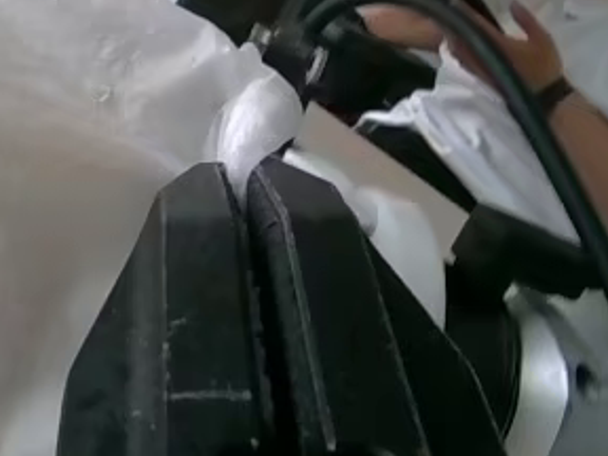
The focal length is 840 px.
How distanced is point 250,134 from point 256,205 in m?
0.02

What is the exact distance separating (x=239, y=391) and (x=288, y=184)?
28 millimetres

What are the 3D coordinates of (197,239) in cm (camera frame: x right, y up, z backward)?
(-1.0, -0.1, -7.4)

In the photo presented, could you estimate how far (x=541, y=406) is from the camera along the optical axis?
7.79 inches

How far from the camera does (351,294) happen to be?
0.07 metres

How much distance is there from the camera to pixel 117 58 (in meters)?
0.11

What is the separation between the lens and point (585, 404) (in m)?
0.20

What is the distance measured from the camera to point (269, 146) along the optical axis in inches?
3.93

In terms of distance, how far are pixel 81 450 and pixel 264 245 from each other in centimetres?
2.6

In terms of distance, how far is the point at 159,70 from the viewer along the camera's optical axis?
10.6cm

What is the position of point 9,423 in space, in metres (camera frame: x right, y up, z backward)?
(-0.033, -0.022, -0.092)

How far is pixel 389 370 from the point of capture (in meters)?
0.07

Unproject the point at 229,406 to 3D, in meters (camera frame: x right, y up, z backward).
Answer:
(-0.006, -0.013, -0.062)

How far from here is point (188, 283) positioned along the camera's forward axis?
70mm

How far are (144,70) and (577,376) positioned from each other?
13.4 centimetres

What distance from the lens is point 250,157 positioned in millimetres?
97
